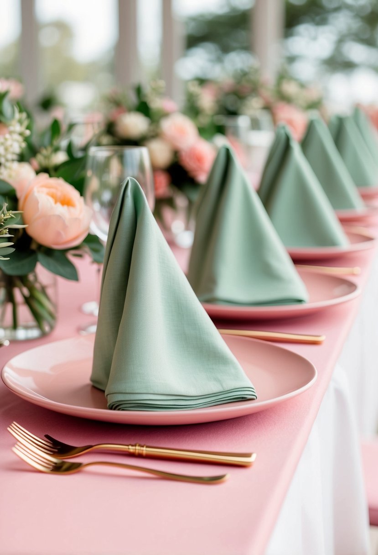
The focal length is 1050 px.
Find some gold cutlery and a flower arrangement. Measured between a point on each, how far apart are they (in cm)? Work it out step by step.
Gold cutlery: pixel (129, 450), depth: about 83.9 cm
Flower arrangement: pixel (161, 140), depth: about 167.6 cm
Difference across the image: about 35.8 cm
Depth difference = 167.6 - 83.9 = 83.7 cm
Distance = sqrt(difference across the image^2 + depth difference^2) = sqrt(35.8^2 + 83.7^2) = 91.0 cm
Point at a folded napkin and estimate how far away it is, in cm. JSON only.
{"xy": [156, 324], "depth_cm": 89.4}
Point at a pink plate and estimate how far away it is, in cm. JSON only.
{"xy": [318, 301], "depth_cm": 119.0}
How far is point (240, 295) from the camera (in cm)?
114.2
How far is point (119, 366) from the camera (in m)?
0.880
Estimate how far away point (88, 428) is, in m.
0.886
